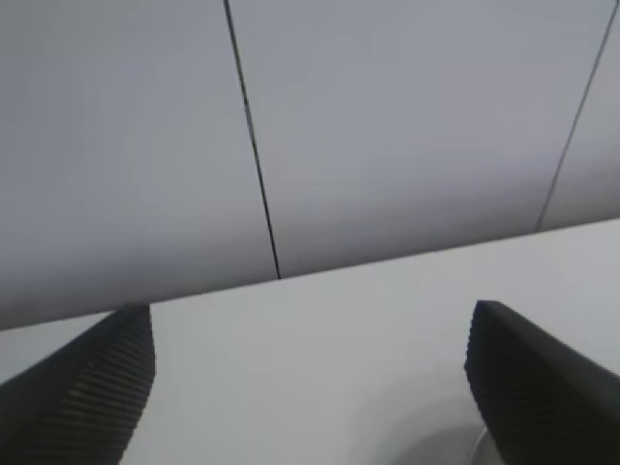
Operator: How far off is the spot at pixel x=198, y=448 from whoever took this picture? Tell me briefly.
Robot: 481mm.
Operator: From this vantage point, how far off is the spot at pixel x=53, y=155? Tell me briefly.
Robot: That's 542mm.
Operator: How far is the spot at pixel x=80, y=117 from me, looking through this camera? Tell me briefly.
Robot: Looks like 514mm.
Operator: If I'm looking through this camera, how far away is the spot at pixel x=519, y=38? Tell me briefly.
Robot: Around 540mm.
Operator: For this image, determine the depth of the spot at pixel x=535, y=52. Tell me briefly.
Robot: The spot at pixel x=535, y=52 sits about 557mm away.
